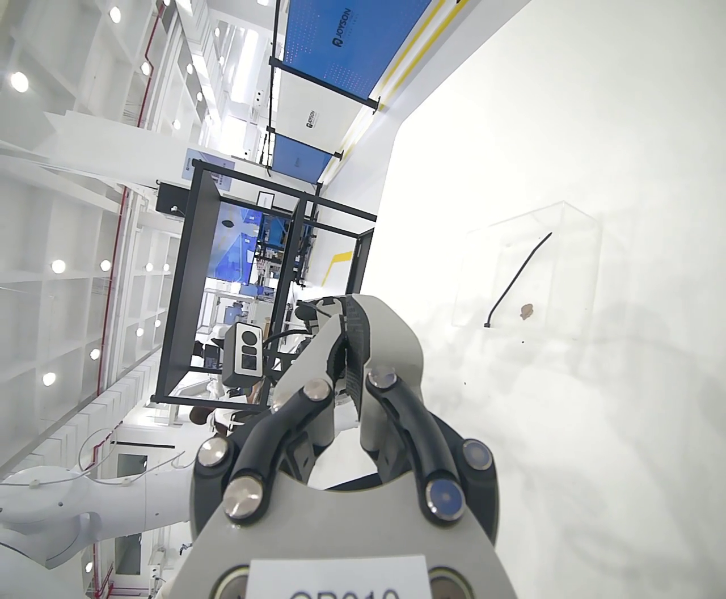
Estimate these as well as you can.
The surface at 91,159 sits 2.87 m from the camera.
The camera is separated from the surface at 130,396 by 4.48 m.
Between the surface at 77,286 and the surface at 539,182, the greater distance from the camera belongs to the surface at 77,286.
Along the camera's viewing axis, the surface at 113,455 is 4.08 m out.
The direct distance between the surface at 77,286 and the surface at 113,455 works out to 2.63 m.
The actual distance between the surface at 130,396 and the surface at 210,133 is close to 4.73 m.
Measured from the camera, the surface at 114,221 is 4.03 m away.
